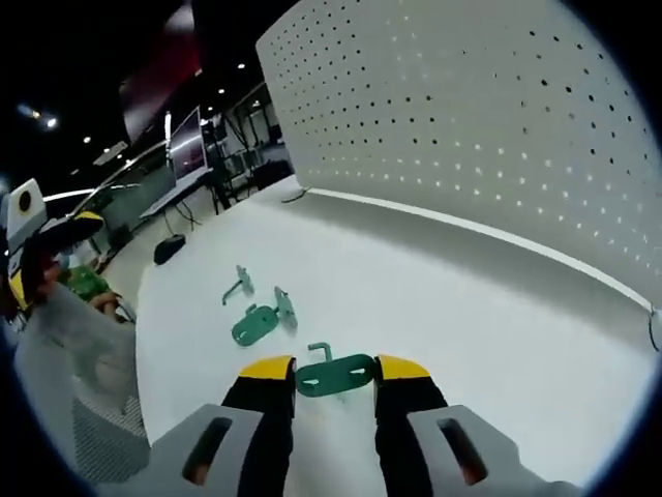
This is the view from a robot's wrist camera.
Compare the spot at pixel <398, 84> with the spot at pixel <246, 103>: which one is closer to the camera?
The spot at pixel <398, 84>

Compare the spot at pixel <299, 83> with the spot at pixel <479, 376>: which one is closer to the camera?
The spot at pixel <479, 376>

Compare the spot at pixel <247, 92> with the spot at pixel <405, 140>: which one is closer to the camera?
The spot at pixel <405, 140>

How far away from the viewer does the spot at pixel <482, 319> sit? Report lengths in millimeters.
137 mm

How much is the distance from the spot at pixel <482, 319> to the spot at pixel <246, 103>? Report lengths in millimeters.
5866 mm

